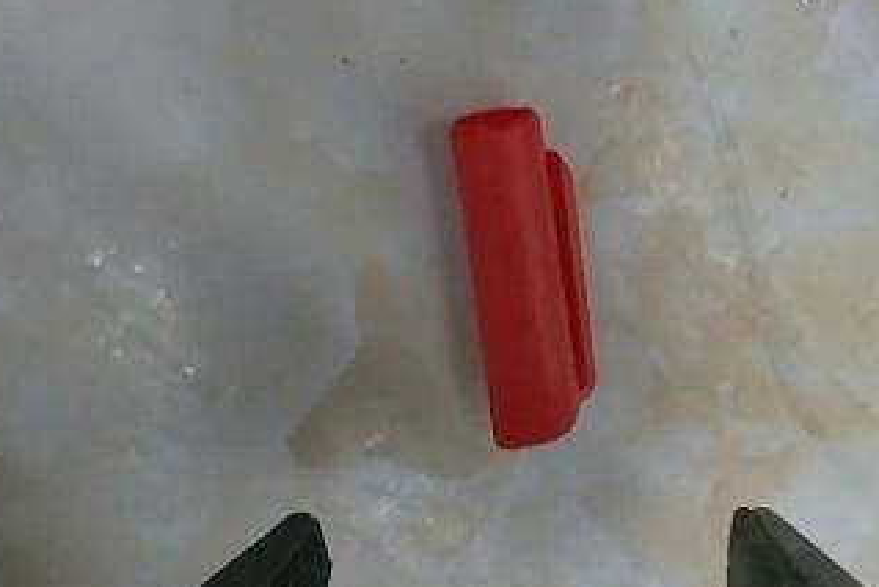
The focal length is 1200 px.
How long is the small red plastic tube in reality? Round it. about 0.04 meters
